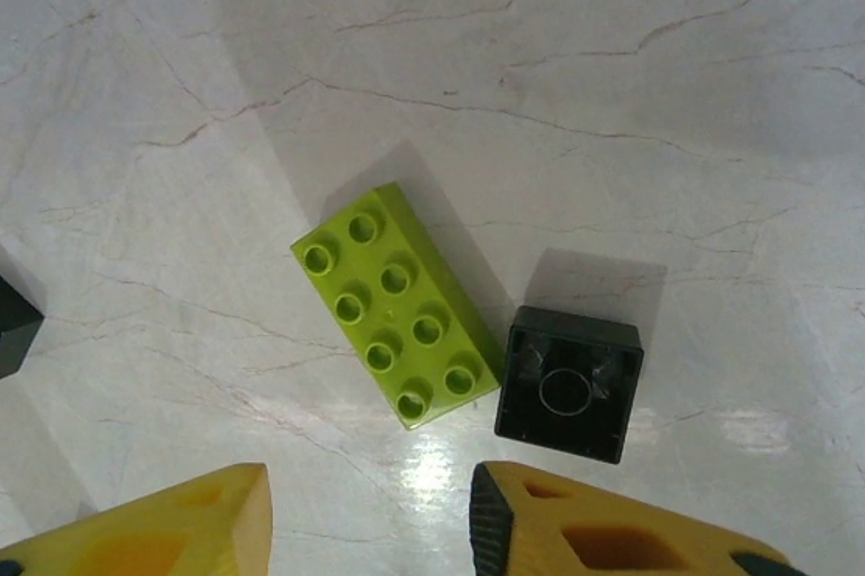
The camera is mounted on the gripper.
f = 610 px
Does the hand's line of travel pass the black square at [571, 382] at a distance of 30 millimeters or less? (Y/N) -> N
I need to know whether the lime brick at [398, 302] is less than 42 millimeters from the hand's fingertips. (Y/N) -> N
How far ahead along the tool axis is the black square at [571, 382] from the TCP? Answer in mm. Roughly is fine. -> 58 millimeters
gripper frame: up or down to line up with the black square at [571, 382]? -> down
